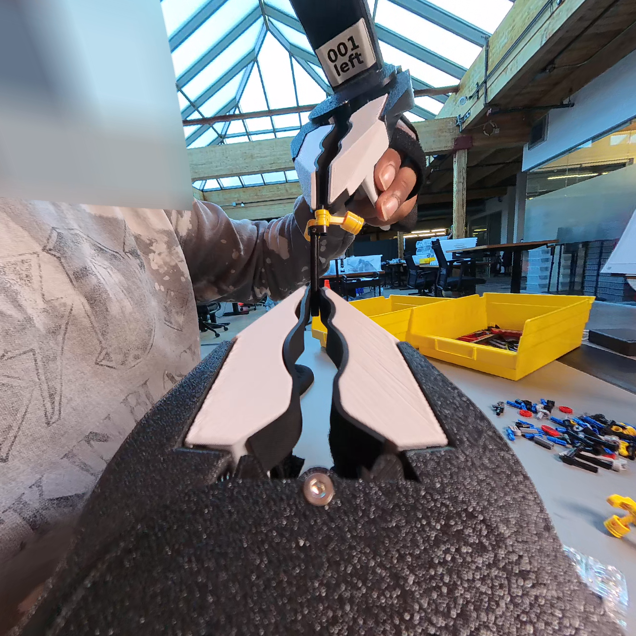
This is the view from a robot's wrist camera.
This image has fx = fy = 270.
[INFO] point-to-point distance the yellow-orange knob @ (x=351, y=220)–the surface at (x=476, y=465): 11.6cm
[INFO] nearer of the surface at (x=346, y=26) and the yellow connector @ (x=322, y=217): the yellow connector @ (x=322, y=217)
[INFO] the yellow-orange knob @ (x=351, y=220) depth estimate: 13.8cm
[INFO] the surface at (x=476, y=465) camera range: 6.0cm
[INFO] lens-to-thin black axle @ (x=315, y=268) distance: 14.2cm
[INFO] the surface at (x=513, y=72) depth (from camera): 356.4cm
[INFO] the surface at (x=536, y=552) or the surface at (x=485, y=39) in front: the surface at (x=536, y=552)
